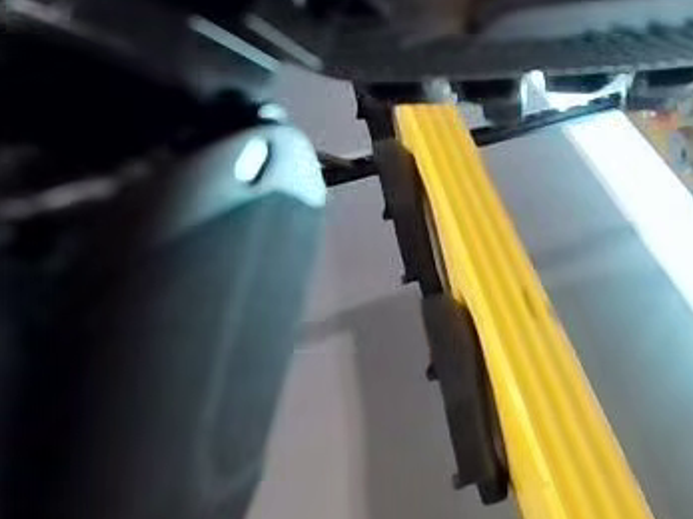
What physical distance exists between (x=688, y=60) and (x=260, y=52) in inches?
1.94

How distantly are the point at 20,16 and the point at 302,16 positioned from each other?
0.080ft

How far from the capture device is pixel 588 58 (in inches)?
2.58

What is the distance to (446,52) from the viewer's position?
63mm

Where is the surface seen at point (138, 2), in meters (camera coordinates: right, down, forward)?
(-0.020, -0.025, 0.061)

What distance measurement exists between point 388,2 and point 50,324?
0.128ft

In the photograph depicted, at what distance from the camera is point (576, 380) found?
347 mm

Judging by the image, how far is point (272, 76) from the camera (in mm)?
69

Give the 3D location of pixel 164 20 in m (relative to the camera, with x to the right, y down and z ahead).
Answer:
(-0.017, -0.023, 0.062)

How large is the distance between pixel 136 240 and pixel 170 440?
0.070ft

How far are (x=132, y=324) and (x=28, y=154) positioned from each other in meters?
0.017

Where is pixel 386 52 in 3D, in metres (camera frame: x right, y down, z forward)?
(0.004, -0.021, 0.062)

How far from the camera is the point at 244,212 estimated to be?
0.066 metres

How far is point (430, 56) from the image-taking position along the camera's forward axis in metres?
0.063

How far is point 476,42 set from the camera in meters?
0.060

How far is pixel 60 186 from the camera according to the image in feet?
0.164

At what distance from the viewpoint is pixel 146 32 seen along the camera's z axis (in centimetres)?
6.2

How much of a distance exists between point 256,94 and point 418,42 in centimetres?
1.8
